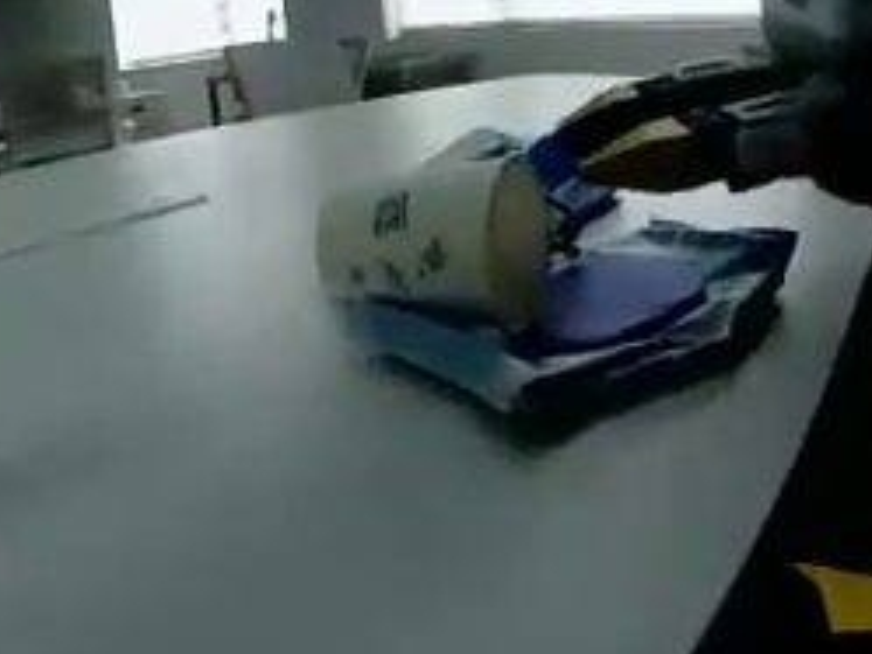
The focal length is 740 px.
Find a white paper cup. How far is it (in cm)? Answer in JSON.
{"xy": [450, 232], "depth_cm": 27.7}
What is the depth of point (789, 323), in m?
0.311
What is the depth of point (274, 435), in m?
0.268
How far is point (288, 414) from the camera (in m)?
0.282
